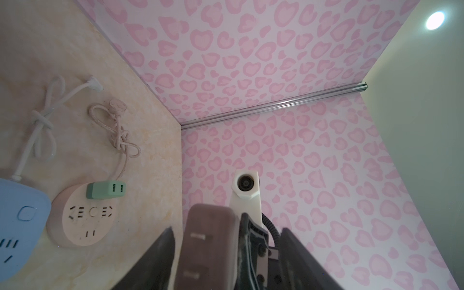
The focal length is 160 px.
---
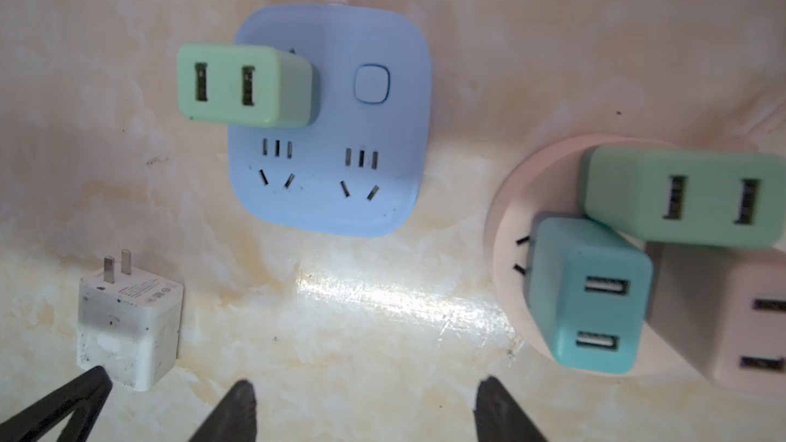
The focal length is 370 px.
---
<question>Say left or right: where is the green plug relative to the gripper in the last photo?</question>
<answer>left</answer>
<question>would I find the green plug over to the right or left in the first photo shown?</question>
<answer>left</answer>
